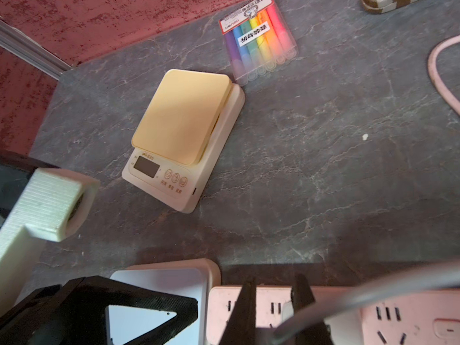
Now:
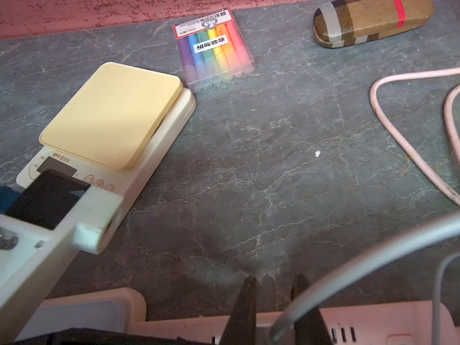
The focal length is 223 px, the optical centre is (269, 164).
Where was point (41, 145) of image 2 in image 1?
[133, 147]
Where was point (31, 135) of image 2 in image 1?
[125, 138]
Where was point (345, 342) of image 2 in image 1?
[389, 319]
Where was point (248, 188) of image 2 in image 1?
[297, 175]
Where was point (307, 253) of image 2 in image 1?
[355, 236]
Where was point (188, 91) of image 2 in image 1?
[237, 86]
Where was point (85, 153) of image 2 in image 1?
[162, 152]
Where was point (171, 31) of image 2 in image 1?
[218, 27]
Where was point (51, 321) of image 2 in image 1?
[158, 279]
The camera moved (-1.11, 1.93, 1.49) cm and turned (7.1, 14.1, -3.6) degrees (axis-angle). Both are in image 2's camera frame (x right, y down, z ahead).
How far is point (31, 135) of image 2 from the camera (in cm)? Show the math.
Match in image 1: (125, 138)
Lens distortion: small
With the camera's turn undone = (125, 138) rotated by (-7.1, -14.1, 3.6) degrees = (34, 150)
Disparity in y = 150 - 135 = 15 px
Pixels from centre = 150 - 164 = -14 px
Depth = (focal length * move down - pixels from centre * move ahead) / disparity = (223 * 1.93 - (-14) * 1.49) / 15 = (430.39 - (-20.86)) / 15 = 451.25 / 15 = 30.1 cm
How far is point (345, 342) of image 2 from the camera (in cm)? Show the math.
Match in image 1: (389, 319)
Lens distortion: small, but non-square pixels can throw off triangulation
Estimated depth ≈ 14.9 cm
